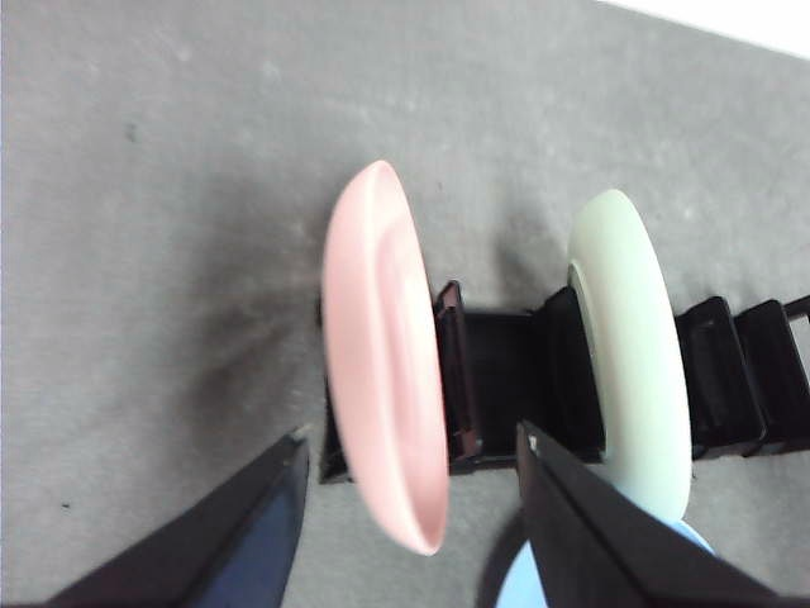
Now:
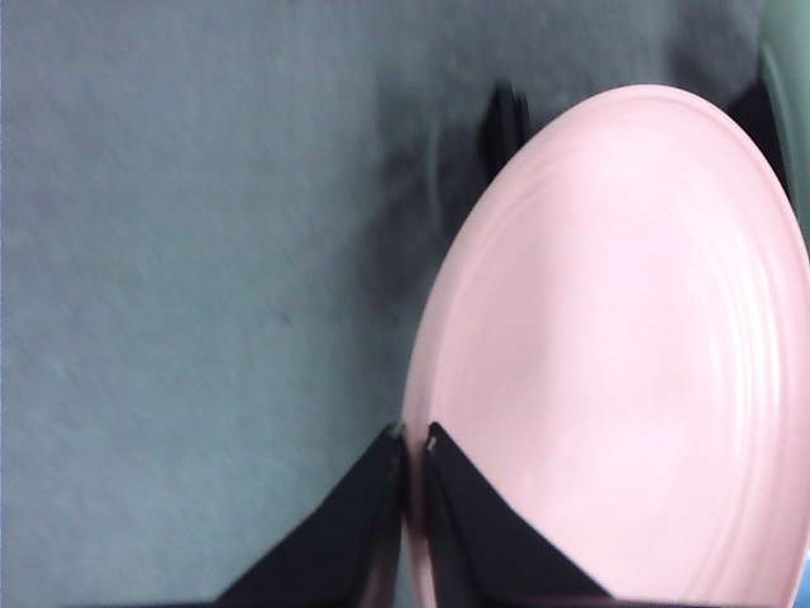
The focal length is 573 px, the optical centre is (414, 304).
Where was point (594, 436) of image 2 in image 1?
out of view
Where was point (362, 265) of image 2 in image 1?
[176, 437]
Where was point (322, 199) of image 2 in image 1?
[137, 358]
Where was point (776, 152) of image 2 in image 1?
[586, 352]
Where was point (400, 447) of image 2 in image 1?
on the gripper
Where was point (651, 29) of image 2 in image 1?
[480, 224]
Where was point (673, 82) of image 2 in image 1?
[499, 272]
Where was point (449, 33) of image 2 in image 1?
[298, 202]
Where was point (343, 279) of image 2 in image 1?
[151, 453]
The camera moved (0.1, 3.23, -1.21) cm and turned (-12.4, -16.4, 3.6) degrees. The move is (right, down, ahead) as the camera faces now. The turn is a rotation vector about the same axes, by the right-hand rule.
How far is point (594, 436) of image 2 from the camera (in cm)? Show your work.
In image 1: out of view, so can't triangulate
Estimated depth ~ 16.2 cm
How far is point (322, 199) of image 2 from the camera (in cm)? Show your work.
In image 1: (137, 358)
Lens distortion: small
With the camera's turn undone = (137, 358) rotated by (12.4, 16.4, -3.6) degrees = (319, 244)
Shift in y = 244 - 199 = 45 px
Pixels from centre = 244 - 304 = -60 px
Depth = (focal length * move down - pixels from centre * move ahead) / shift = (573 * 3.23 - (-60) * (-1.21)) / 45 = (1850.79 - 72.6) / 45 = 1778.19 / 45 = 39.5 cm
